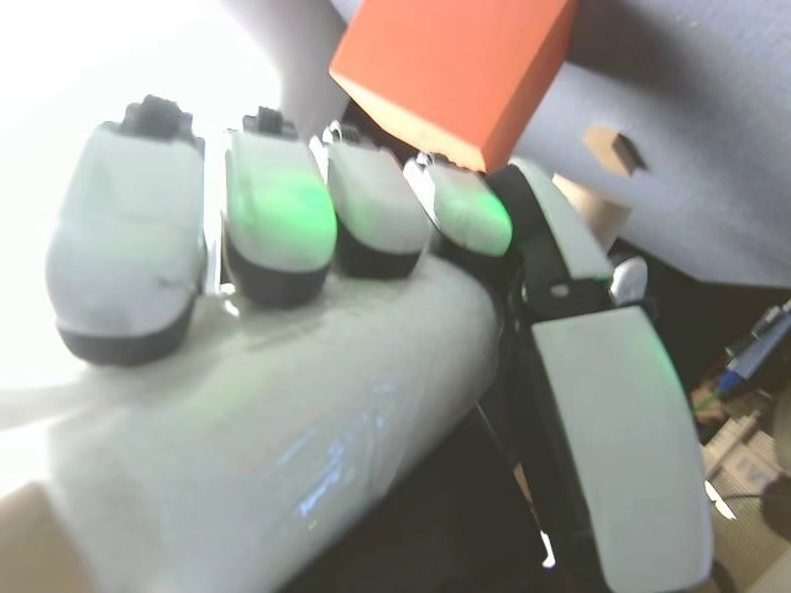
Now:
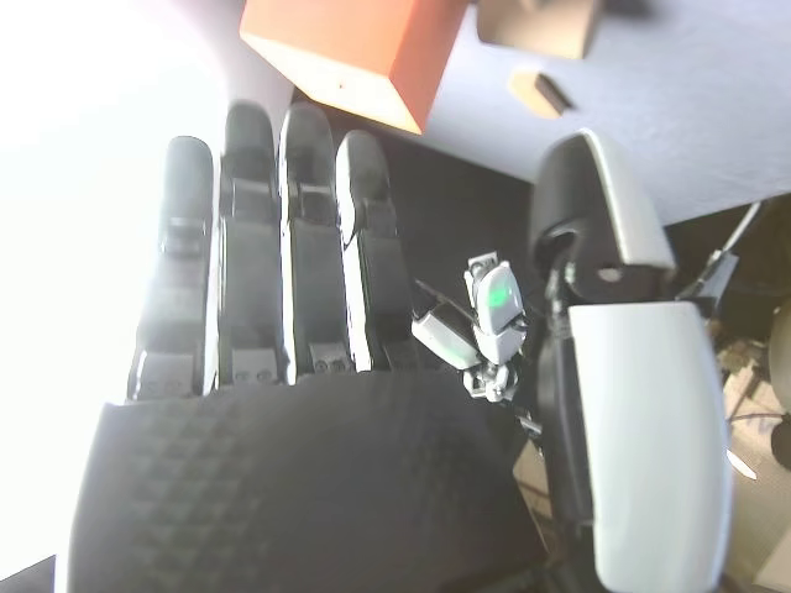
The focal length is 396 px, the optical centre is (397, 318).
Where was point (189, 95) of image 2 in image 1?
[249, 86]
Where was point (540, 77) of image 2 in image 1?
[619, 136]
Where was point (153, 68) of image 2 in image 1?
[218, 57]
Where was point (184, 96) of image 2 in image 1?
[244, 87]
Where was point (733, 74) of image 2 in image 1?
out of view
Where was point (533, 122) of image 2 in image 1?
[597, 168]
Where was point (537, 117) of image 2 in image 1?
[602, 165]
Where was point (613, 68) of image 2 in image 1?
[703, 150]
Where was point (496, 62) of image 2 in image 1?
[577, 112]
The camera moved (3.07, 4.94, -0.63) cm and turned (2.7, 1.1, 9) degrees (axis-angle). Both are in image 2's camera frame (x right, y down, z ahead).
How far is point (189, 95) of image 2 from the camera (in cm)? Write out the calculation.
Match in image 1: (249, 86)
Lens distortion: too large to triangulate
Estimated depth ≈ 43.5 cm
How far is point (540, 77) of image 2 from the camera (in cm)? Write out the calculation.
Match in image 1: (619, 136)
Lens distortion: too large to triangulate
Estimated depth ≈ 34.6 cm
